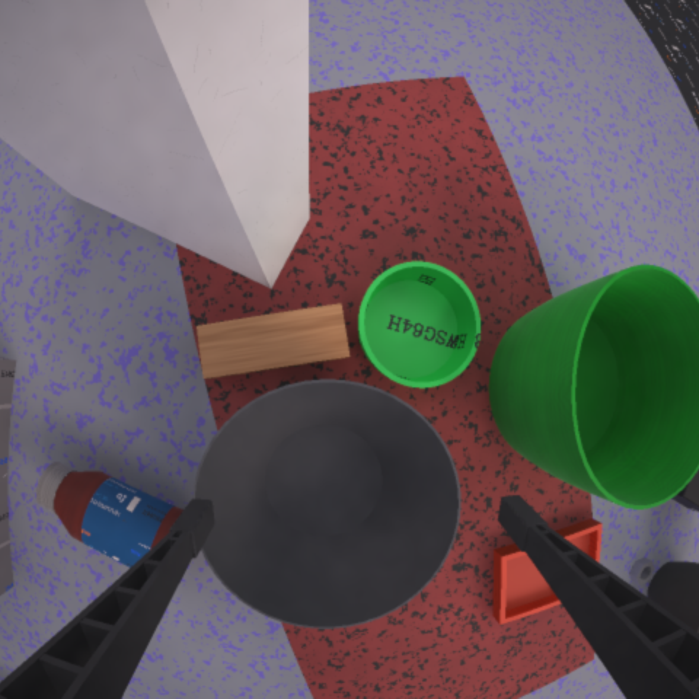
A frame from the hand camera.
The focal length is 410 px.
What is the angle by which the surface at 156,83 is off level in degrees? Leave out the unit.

90

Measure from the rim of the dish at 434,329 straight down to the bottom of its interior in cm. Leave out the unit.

2.3

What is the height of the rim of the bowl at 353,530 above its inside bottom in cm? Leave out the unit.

5.9

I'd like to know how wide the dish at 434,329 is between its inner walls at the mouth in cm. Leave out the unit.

6.1

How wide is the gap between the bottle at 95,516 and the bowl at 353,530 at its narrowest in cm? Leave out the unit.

2.0

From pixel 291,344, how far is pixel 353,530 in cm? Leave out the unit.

11.3

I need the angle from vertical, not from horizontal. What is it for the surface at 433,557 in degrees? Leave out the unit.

10

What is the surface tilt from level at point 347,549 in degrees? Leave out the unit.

58

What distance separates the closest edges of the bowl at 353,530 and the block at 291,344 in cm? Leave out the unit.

2.1

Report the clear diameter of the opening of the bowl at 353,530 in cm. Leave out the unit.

11.6

